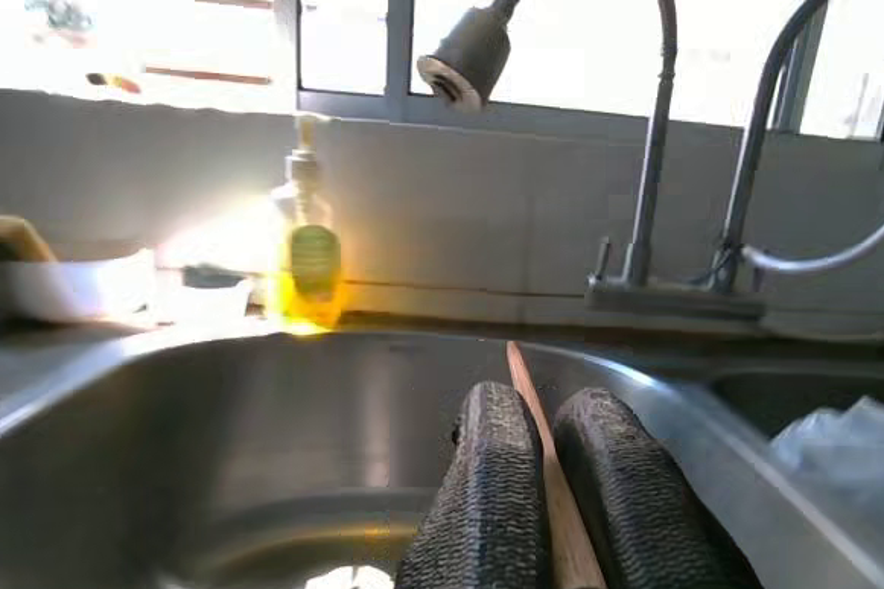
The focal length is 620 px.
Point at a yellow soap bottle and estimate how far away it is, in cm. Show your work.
Pixel: (306, 288)
Edges: (305, 116), (305, 332)
Size in the image = 332 - 116 = 216 px
True size ≈ 18.9 cm
Distance from the camera = focal length * true size / size in the image = 620 * 18.9 / 216 = 54.2 cm
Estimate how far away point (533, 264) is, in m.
0.63
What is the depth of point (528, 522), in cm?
6.4
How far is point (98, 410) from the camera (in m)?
0.41
